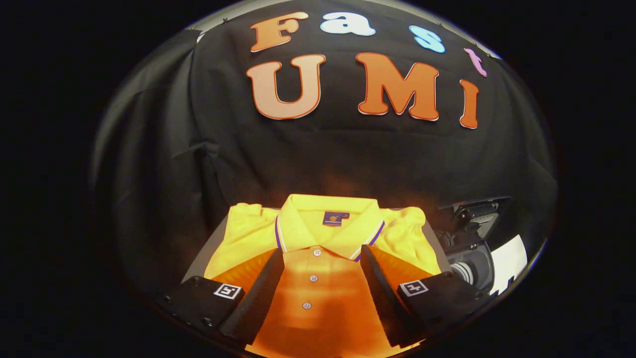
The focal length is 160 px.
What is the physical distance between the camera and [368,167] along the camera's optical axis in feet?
2.273

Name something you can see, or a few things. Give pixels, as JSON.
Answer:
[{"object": "black cloth wall", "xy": [149, 149]}]

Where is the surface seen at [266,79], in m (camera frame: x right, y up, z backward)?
(-0.229, 0.476, -0.485)

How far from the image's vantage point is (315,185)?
0.752 meters

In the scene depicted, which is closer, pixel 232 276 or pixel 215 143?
pixel 232 276

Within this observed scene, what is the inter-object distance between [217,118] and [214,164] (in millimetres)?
261

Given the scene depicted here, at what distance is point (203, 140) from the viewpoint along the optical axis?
0.588 metres

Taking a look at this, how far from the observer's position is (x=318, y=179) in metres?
0.734

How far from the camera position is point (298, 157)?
683 millimetres

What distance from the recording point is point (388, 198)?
2.542 ft

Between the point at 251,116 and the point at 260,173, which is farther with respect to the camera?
the point at 260,173

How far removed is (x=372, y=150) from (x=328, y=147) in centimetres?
19.0

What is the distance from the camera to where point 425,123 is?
1.849ft

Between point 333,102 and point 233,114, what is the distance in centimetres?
43.8

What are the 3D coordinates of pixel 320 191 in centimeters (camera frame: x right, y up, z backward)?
(-1.1, -5.4, -77.0)

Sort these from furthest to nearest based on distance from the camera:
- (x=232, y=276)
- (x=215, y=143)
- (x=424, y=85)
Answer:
(x=215, y=143) > (x=424, y=85) > (x=232, y=276)

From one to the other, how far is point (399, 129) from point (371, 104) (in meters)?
0.169

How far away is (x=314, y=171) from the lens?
0.717 m
